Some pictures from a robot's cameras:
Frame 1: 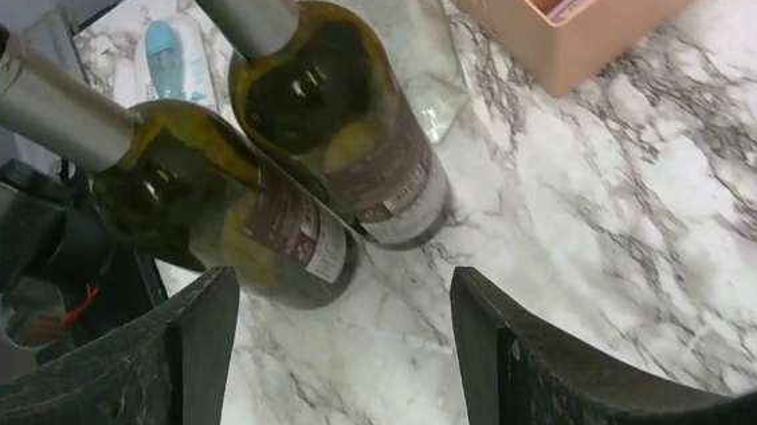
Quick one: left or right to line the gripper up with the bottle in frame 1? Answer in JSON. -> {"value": "left"}
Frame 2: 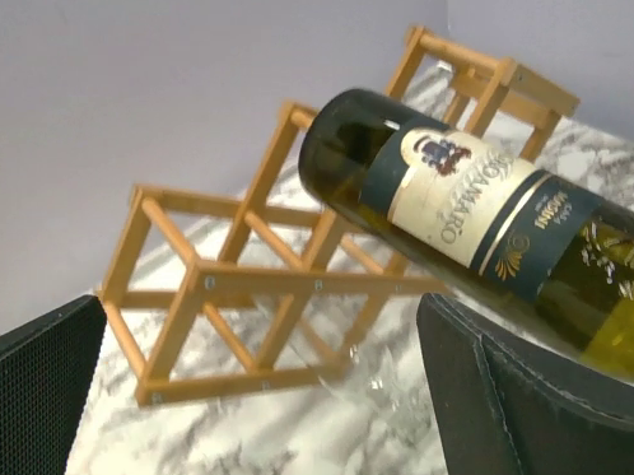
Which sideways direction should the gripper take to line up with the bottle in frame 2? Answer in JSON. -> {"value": "right"}
